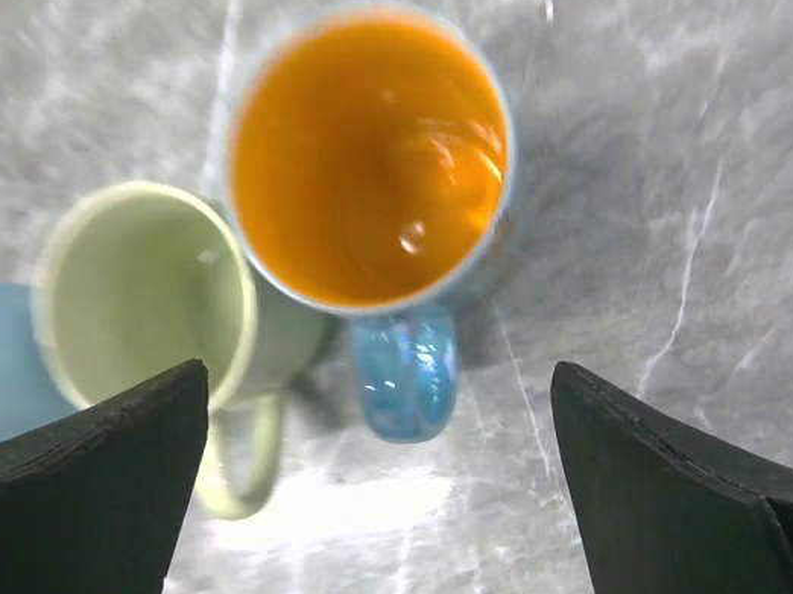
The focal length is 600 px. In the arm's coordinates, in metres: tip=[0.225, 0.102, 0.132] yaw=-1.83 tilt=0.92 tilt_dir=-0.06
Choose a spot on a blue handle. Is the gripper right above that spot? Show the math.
Blue handle: pixel (407, 363)
Where the gripper would land: (404, 368)
Gap right in the image ≈ 0.001 m
Gap up in the image ≈ 0.001 m
Image right, in the arm's axes = (cos(yaw), sin(yaw)) = (cos(-1.83), sin(-1.83)) = (-0.256, -0.967)
Image up, in the arm's axes = (-sin(yaw), cos(yaw)) = (0.967, -0.256)
Move = gap right × image right + gap up × image up = 0.001 × (-0.256, -0.967) + 0.001 × (0.967, -0.256) = (0.001, -0.001) m
Goal = tip + move = (0.225, 0.102) + (0.001, -0.001) = (0.226, 0.101) m
Length of the move = √(0.001² + (-0.001)²) = 0.001 m
Lined up (within 0.02 m)? 0.001 < 0.02, so yes
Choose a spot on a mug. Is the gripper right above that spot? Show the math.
Mug: pixel (148, 287)
Where the gripper would land: (404, 368)
Gap right in the image ≈ -0.132 m
Gap up in the image ≈ 0.027 m
Image right, in the arm's axes = (cos(yaw), sin(yaw)) = (cos(-1.83), sin(-1.83)) = (-0.256, -0.967)
Image up, in the arm's axes = (-sin(yaw), cos(yaw)) = (0.967, -0.256)
Move = gap right × image right + gap up × image up = -0.132 × (-0.256, -0.967) + 0.027 × (0.967, -0.256) = (0.060, 0.121) m
Goal = tip + move = (0.225, 0.102) + (0.060, 0.121) = (0.285, 0.223) m
Length of the move = √(0.060² + 0.121²) = 0.135 m
Lined up (within 0.02 m)? 0.135 ≥ 0.02, so no
